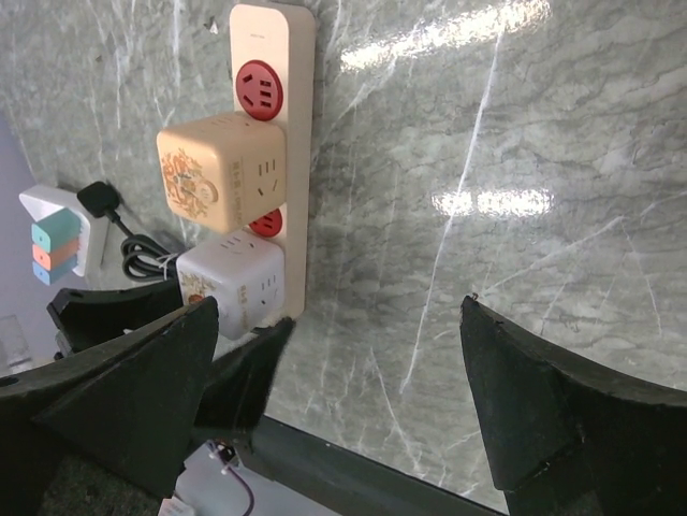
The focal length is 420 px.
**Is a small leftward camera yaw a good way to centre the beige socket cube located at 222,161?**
yes

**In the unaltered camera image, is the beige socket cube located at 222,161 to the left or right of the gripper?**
left

